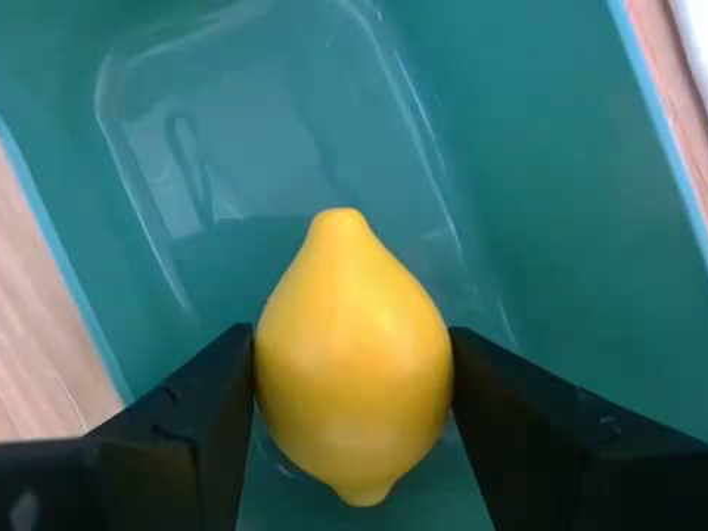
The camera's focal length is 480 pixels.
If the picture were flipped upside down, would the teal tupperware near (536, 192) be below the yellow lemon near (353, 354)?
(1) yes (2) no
(1) yes
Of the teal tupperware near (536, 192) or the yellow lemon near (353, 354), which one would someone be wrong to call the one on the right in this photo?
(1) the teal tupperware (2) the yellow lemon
(2) the yellow lemon
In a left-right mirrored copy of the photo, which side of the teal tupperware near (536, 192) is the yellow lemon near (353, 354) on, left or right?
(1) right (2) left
(1) right
